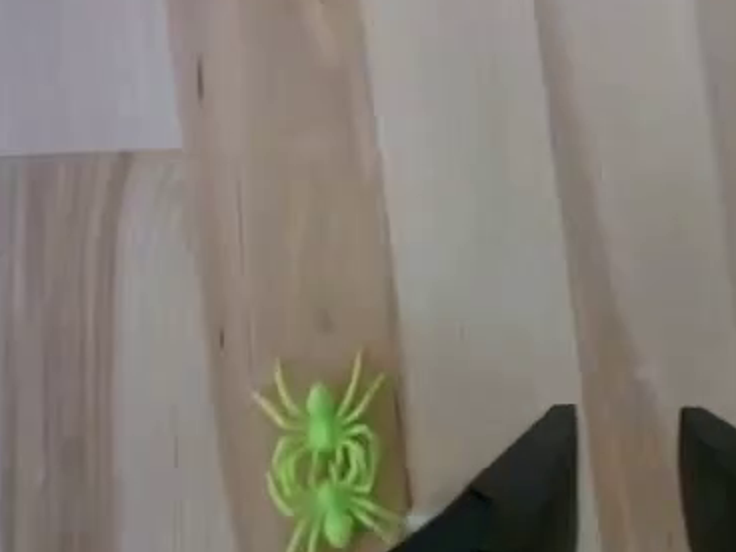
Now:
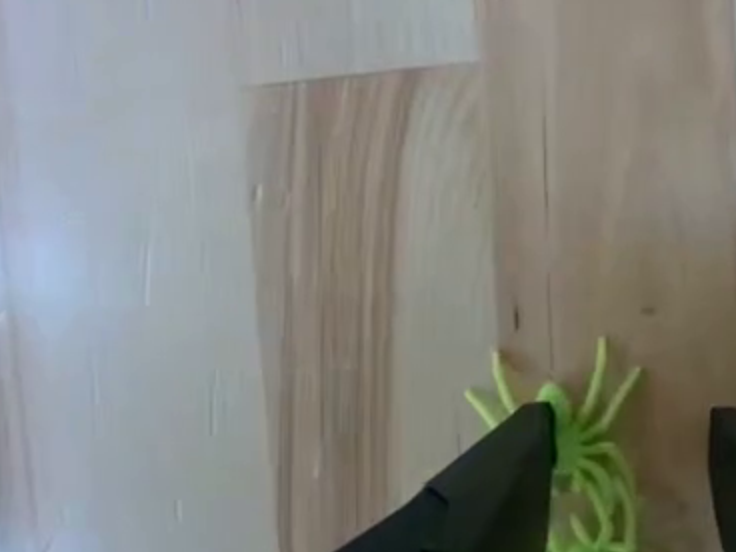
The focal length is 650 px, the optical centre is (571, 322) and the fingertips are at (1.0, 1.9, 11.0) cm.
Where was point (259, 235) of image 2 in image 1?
out of view
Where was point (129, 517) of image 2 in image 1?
out of view
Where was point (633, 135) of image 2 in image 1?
[306, 206]
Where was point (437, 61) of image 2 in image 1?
[146, 146]
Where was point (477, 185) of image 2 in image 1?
[185, 240]
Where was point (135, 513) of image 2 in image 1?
out of view
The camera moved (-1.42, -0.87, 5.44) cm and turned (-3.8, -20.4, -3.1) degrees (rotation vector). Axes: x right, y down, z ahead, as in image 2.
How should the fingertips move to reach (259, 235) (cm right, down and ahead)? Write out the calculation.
In image 1: out of view, so can't triangulate
Estimated depth ≈ 11.4 cm
Right of the camera = (x - centre x) * depth / focal length = (259 - 571) * 11.4 / 650 = -5.5 cm
Down from the camera = (y - centre y) * depth / focal length = (235 - 322) * 11.4 / 650 = -1.5 cm
Offset = (right, down, depth) - fingertips = (-5.5, -1.5, 11.4) - (1.0, 1.9, 11.0) = (-6.5, -3.4, 0.4) cm
Would closing now pinch that exact spot? no
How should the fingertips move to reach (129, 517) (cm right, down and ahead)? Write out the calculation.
In image 1: out of view, so can't triangulate
Estimated depth ≈ 11.9 cm
Right of the camera = (x - centre x) * depth / focal length = (129 - 571) * 11.9 / 650 = -8.1 cm
Down from the camera = (y - centre y) * depth / focal length = (517 - 322) * 11.9 / 650 = 3.6 cm
Offset = (right, down, depth) - fingertips = (-8.1, 3.6, 11.9) - (1.0, 1.9, 11.0) = (-9.1, 1.7, 0.9) cm
Would closing now pinch that exact spot? no
